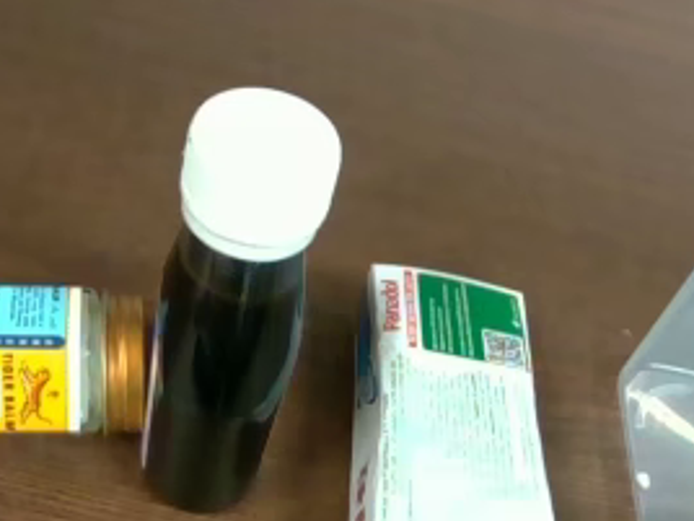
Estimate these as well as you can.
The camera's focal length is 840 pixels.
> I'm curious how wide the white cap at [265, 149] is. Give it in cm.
My estimate is 2.9cm.
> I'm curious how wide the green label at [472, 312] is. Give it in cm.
My estimate is 3.4cm.
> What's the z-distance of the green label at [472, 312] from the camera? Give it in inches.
The camera is 10.2in from the green label at [472, 312].
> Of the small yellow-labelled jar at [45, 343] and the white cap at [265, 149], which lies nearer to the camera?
The closer one is the white cap.
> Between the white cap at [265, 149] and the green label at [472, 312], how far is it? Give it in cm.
Roughly 12.1cm in a straight line.
